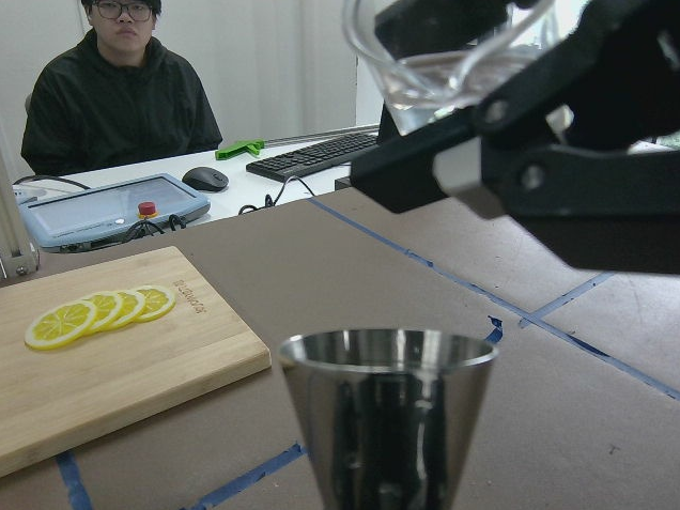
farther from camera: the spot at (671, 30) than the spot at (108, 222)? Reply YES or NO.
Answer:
NO.
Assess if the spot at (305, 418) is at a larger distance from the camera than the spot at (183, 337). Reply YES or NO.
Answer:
NO.
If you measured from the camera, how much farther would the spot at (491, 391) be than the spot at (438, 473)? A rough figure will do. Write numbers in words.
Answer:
Twenty-nine centimetres.
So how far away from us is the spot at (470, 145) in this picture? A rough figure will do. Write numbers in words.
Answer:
Eleven centimetres.
